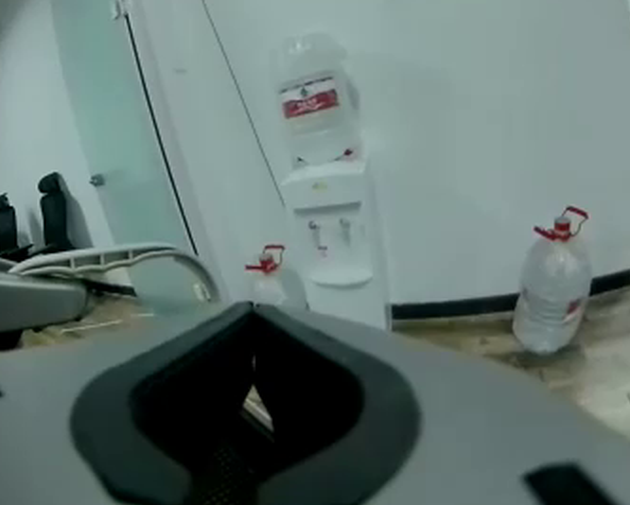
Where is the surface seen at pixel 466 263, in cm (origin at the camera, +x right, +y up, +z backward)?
(64.8, -7.0, -122.5)

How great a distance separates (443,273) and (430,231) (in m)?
0.215

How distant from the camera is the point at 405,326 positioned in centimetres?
140.2

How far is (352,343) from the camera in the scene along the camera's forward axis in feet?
0.299

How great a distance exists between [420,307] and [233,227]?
0.973 meters

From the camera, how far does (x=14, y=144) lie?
1738mm

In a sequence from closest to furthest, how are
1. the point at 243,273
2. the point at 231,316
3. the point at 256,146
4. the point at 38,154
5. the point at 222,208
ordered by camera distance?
the point at 231,316 < the point at 256,146 < the point at 222,208 < the point at 243,273 < the point at 38,154

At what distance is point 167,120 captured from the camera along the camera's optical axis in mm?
975

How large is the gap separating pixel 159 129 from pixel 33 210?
99.21 inches

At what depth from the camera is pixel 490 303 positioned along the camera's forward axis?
50.81 inches

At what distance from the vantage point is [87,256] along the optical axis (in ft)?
0.526

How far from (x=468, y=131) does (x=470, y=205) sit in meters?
0.289

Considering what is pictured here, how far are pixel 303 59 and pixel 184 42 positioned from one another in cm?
69.9

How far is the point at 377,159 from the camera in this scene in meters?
1.087

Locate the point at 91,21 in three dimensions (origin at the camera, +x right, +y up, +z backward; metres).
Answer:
(-1.060, 1.052, -0.807)

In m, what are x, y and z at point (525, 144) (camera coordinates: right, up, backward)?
(0.800, 0.347, -0.928)

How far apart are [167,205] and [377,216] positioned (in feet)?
2.930

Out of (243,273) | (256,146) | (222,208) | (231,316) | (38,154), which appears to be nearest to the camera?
(231,316)

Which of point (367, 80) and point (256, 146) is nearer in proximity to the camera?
point (367, 80)

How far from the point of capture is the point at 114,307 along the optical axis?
1.960 metres

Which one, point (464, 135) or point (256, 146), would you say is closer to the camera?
point (464, 135)

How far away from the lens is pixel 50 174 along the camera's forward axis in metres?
1.701

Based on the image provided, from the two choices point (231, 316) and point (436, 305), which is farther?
point (436, 305)
